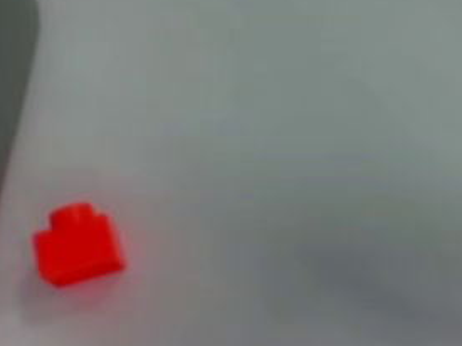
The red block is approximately 0.7in in width.
